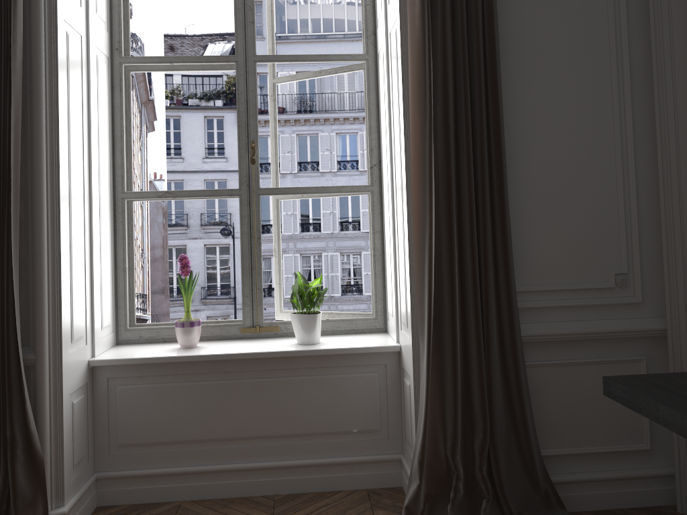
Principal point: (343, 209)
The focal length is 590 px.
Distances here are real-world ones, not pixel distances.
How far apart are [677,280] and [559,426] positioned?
2.66ft

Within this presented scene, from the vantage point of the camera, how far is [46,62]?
98.5 inches

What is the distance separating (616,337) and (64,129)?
260cm

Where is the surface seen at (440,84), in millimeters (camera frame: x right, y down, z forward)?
(410, -530, 2508)

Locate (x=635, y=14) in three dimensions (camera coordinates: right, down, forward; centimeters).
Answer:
(134, -90, 273)

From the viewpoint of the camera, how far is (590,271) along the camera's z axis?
2661mm

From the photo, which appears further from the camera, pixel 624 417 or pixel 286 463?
pixel 286 463

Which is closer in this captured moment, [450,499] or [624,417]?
[450,499]

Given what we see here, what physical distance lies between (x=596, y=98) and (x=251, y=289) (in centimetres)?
196

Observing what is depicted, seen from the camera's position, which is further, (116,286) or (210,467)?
(116,286)

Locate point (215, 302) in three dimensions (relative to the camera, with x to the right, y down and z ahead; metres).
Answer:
(-1.29, 0.94, 5.99)

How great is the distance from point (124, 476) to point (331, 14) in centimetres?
484

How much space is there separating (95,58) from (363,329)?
1.98 meters

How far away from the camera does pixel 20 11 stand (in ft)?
7.93

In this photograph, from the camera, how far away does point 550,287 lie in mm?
2635

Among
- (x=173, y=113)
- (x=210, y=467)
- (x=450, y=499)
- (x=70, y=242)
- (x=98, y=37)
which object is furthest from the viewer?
(x=173, y=113)

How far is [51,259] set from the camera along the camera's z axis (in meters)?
2.48

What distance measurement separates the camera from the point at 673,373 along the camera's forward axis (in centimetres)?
193

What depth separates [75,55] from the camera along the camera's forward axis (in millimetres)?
2726

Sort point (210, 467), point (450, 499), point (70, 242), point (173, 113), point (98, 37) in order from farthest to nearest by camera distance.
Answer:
point (173, 113) > point (98, 37) > point (210, 467) > point (70, 242) > point (450, 499)

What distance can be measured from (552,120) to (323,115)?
146 inches

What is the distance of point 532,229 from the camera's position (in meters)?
2.65

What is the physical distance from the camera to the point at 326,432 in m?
2.89
